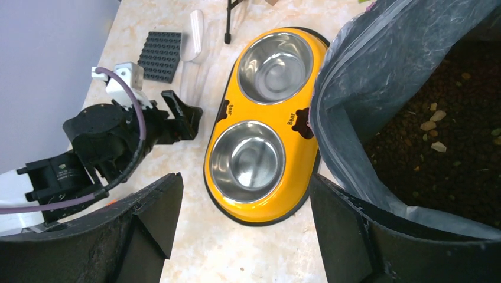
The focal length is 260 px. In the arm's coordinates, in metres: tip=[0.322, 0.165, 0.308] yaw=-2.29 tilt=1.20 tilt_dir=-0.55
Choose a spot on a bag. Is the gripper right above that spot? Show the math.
Bag: pixel (389, 49)
Where the gripper would land: (320, 206)
Offset right in the picture ≈ 0.087 m
Offset up in the picture ≈ 0.074 m
Picture right, in the arm's axes = (cos(yaw), sin(yaw)) = (cos(-2.29), sin(-2.29)) = (-0.659, -0.752)
Picture up, in the arm's axes = (-sin(yaw), cos(yaw)) = (0.752, -0.659)
Move = offset right × picture right + offset up × picture up = 0.087 × (-0.659, -0.752) + 0.074 × (0.752, -0.659) = (-0.002, -0.114) m
Target = tip + move = (0.322, 0.165) + (-0.002, -0.114) = (0.320, 0.051) m
Length of the move = √((-0.002)² + (-0.114)²) = 0.114 m
Lined up (within 0.02 m)? 0.114 ≥ 0.02, so no
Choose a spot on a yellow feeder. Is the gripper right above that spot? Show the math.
Yellow feeder: pixel (262, 155)
Where the gripper would land: (320, 206)
Offset right in the picture ≈ -0.093 m
Offset up in the picture ≈ 0.090 m
Picture right, in the arm's axes = (cos(yaw), sin(yaw)) = (cos(-2.29), sin(-2.29)) = (-0.659, -0.752)
Picture up, in the arm's axes = (-sin(yaw), cos(yaw)) = (0.752, -0.659)
Move = offset right × picture right + offset up × picture up = -0.093 × (-0.659, -0.752) + 0.090 × (0.752, -0.659) = (0.129, 0.011) m
Target = tip + move = (0.322, 0.165) + (0.129, 0.011) = (0.451, 0.176) m
Length of the move = √(0.129² + 0.011²) = 0.129 m
Lined up (within 0.02 m)? 0.129 ≥ 0.02, so no
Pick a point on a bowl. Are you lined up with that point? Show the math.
Bowl: pixel (275, 66)
Where the gripper would land: (320, 206)
Offset right in the picture ≈ -0.061 m
Offset up in the picture ≈ 0.261 m
Picture right, in the arm's axes = (cos(yaw), sin(yaw)) = (cos(-2.29), sin(-2.29)) = (-0.659, -0.752)
Picture up, in the arm's axes = (-sin(yaw), cos(yaw)) = (0.752, -0.659)
Move = offset right × picture right + offset up × picture up = -0.061 × (-0.659, -0.752) + 0.261 × (0.752, -0.659) = (0.236, -0.126) m
Target = tip + move = (0.322, 0.165) + (0.236, -0.126) = (0.558, 0.039) m
Length of the move = √(0.236² + (-0.126)²) = 0.268 m
Lined up (within 0.02 m)? 0.268 ≥ 0.02, so no
